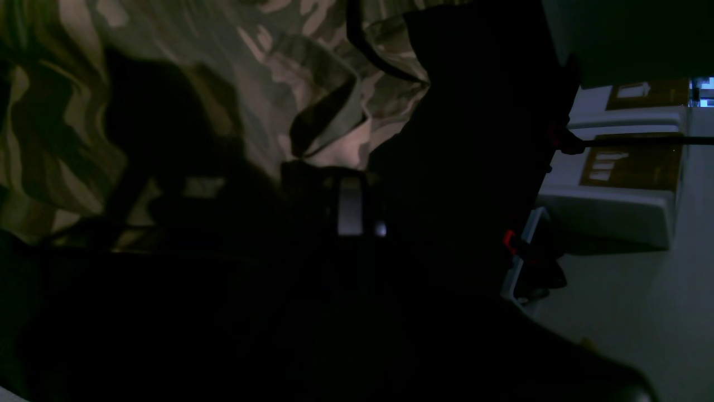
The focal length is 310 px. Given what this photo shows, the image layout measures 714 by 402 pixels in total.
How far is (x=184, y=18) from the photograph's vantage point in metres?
0.19

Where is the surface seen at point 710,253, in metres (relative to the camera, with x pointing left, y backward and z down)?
(-1.512, -1.278, 0.224)

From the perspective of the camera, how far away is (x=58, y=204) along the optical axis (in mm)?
158

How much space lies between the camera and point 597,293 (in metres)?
1.52

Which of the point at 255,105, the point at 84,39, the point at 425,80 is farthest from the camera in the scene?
the point at 425,80

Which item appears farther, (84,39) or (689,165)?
(689,165)

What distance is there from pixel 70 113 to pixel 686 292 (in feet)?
6.42

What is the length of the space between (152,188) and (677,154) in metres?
1.88

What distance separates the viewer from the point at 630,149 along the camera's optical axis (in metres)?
1.47

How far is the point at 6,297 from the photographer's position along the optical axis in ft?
0.50

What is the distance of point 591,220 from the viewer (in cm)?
161.5

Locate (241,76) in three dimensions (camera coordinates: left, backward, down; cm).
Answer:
(7.9, -20.9, -8.6)

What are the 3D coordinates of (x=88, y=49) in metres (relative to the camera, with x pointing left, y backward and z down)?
(0.139, -0.156, -0.079)

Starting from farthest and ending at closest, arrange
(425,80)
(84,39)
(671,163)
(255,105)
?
(671,163) > (425,80) > (255,105) > (84,39)

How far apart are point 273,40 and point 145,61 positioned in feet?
0.29

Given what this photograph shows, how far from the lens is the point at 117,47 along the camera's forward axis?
16.4 centimetres

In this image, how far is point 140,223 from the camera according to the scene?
18.2 cm

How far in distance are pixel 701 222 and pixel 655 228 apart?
0.20 m

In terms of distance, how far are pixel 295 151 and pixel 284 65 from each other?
0.212 ft

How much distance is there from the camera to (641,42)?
54.9 cm

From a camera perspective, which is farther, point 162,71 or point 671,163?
point 671,163

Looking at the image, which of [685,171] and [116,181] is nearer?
[116,181]

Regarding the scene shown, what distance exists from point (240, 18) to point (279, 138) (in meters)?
0.08
